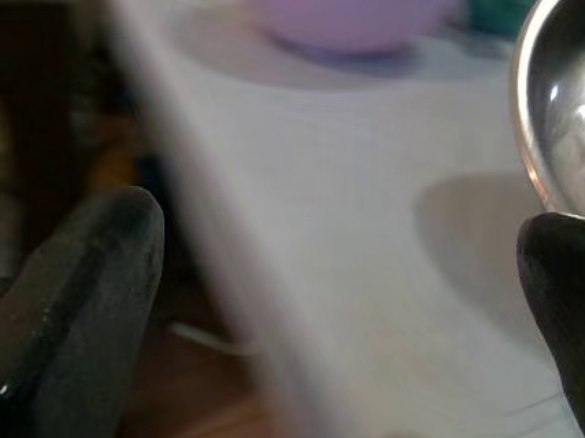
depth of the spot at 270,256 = 178mm
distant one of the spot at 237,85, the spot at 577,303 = the spot at 237,85
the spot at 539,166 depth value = 159mm
